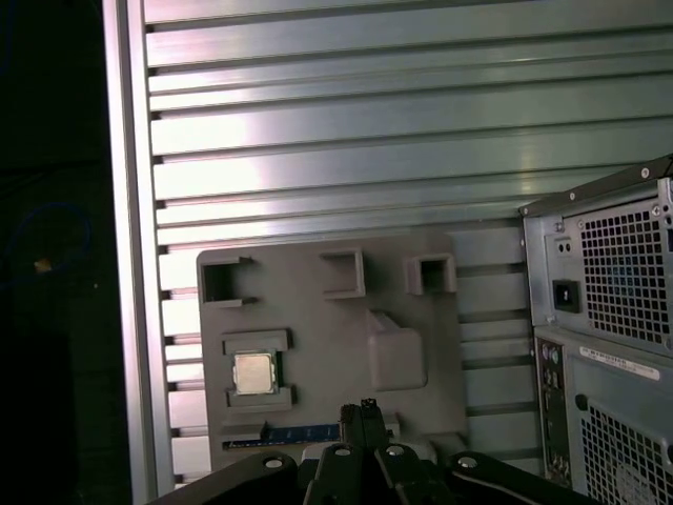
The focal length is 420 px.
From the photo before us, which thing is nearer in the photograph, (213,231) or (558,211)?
(558,211)

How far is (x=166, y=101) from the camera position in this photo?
370 millimetres

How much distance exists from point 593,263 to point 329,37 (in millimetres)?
284

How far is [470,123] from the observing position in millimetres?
364

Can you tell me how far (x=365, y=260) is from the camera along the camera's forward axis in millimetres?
356

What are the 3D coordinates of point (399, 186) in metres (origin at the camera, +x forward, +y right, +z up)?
(0.363, 0.054, 0.062)

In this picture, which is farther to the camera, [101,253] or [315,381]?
[101,253]

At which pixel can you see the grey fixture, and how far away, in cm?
[317,317], 35.4 cm

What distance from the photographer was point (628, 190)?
22.9 centimetres

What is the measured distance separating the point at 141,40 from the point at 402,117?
0.802 feet

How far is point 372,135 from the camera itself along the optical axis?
365mm

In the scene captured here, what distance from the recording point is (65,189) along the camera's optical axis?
4.047ft

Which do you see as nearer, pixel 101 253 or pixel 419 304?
pixel 419 304

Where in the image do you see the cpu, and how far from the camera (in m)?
(253, 370), 0.340 m

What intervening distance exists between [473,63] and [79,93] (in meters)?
1.294

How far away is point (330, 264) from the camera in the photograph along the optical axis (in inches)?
13.95

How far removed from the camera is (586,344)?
271 millimetres

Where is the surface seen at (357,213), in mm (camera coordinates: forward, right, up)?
(363, 18, 39)

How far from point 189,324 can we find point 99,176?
1.090 m
